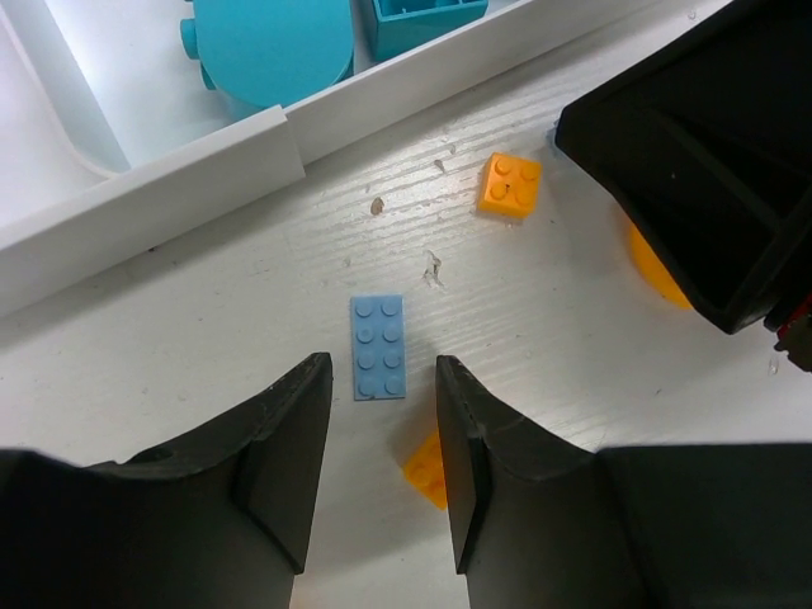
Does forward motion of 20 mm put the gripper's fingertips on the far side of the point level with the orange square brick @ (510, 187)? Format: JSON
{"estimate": false}
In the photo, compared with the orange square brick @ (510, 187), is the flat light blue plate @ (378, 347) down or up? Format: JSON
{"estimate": "down"}
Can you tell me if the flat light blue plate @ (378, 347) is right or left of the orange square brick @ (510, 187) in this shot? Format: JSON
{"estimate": "left"}
